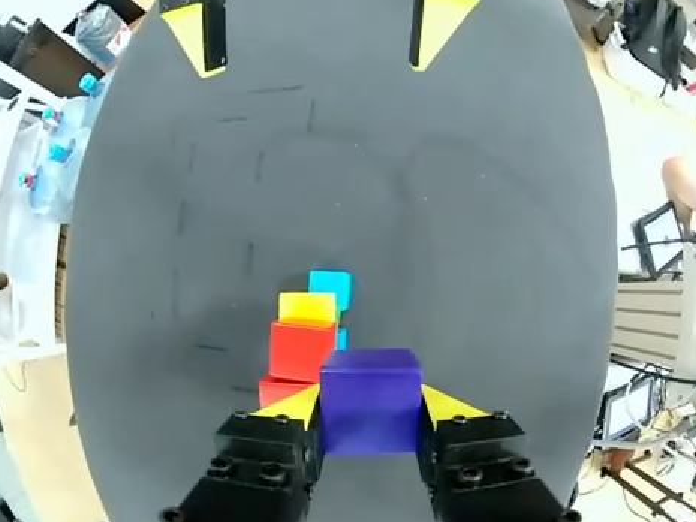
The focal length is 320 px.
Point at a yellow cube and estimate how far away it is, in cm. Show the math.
Pixel: (297, 307)
Edge pixels: (279, 308), (336, 308)
Size in pixels = 336 - 279 = 57 px
Real size ≈ 3.5 cm
Distance from the camera = focal length · real size / size in pixels = 320 · 3.5 / 57 = 19.6 cm
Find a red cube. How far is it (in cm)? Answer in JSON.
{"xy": [273, 389], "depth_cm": 15.3}
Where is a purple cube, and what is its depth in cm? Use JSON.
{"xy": [370, 386], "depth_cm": 9.1}
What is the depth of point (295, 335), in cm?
15.6
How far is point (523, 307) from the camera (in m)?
0.270
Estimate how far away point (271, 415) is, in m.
0.080
